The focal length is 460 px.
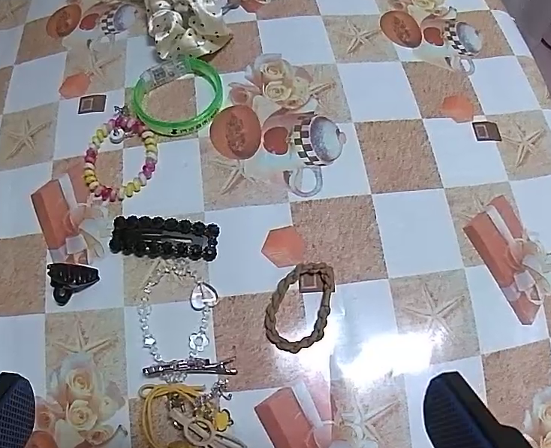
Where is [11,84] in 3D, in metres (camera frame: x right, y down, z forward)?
(-0.261, -0.145, 0.397)

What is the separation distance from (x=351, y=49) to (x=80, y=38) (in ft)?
0.884

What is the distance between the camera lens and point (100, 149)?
1.201 feet

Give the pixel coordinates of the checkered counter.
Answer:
(428, 200)

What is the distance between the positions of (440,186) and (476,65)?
0.147 m

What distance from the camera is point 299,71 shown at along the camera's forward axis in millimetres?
397

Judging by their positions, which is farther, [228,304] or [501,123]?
[501,123]

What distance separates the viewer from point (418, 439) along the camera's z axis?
0.285 meters

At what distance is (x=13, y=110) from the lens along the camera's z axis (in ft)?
1.259

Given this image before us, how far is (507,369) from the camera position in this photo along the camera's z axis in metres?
0.303

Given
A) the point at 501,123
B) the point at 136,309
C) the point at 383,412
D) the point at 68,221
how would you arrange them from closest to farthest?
the point at 383,412 → the point at 136,309 → the point at 68,221 → the point at 501,123

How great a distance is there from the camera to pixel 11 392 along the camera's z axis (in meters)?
0.092

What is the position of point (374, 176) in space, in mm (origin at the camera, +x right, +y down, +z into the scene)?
(78, -38, 359)

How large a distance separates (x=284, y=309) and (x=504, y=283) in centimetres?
17.3

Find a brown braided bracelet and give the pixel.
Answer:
[300,307]

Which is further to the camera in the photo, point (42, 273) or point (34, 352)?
point (42, 273)

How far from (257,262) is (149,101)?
6.85 inches

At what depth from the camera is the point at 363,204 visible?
1.148 ft

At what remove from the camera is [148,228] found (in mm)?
332
